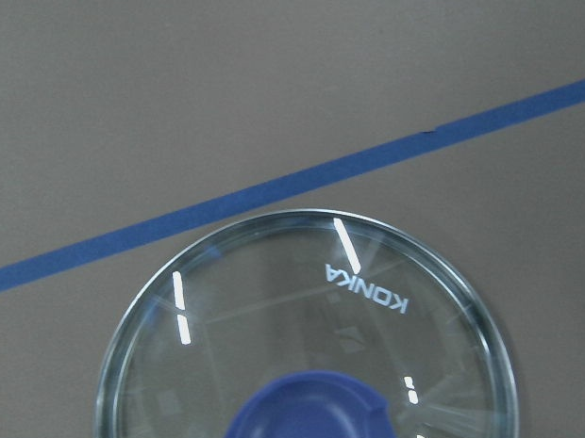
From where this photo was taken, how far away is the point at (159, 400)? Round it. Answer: About 18cm.
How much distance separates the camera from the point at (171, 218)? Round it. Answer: About 19cm.
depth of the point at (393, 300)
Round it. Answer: About 19cm.
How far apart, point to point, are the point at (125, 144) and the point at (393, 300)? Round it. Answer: About 14cm.
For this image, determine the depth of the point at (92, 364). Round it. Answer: About 19cm.
